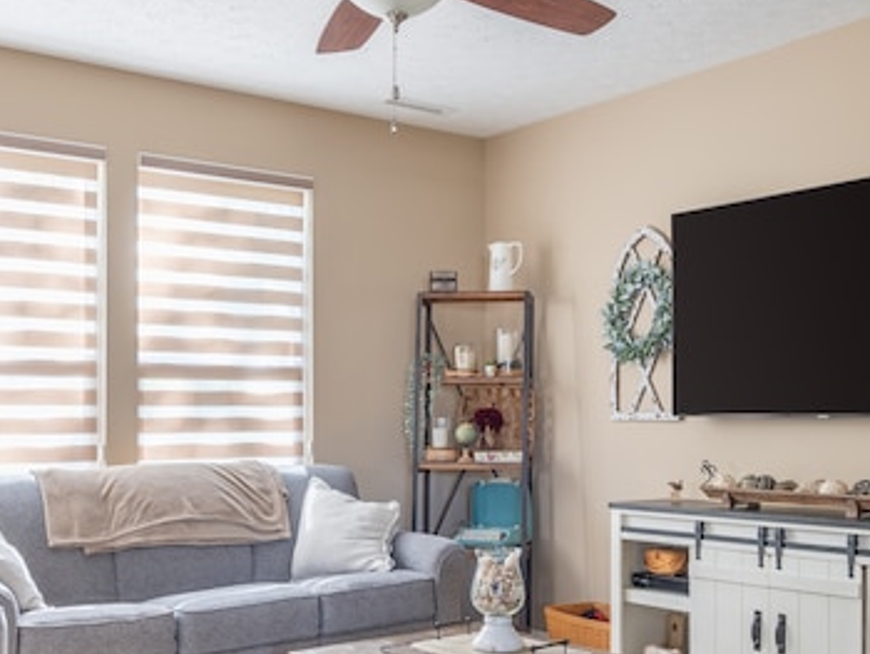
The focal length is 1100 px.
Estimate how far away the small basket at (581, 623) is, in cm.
507.0
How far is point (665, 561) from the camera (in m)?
4.51
